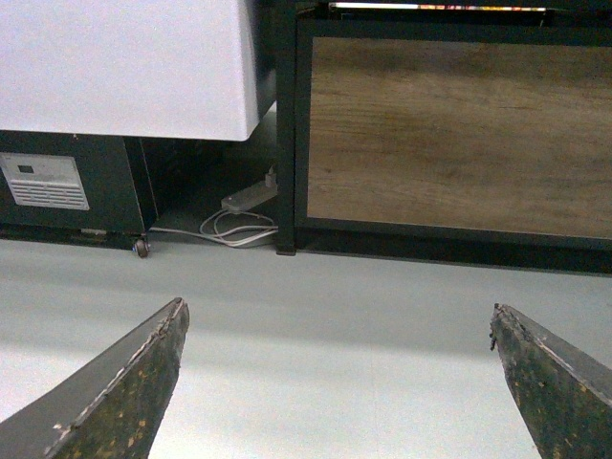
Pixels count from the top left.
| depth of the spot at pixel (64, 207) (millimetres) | 967 |
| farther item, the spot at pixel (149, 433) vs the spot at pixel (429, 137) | spot at pixel (429, 137) |
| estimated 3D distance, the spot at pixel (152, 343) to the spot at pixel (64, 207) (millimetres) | 1066 |
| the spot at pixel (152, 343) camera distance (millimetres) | 79 |
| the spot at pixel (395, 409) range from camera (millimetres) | 657 |
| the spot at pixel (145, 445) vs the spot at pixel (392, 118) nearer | spot at pixel (145, 445) |
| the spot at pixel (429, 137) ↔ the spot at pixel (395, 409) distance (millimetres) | 529 |
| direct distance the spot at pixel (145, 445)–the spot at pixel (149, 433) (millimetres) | 2 |
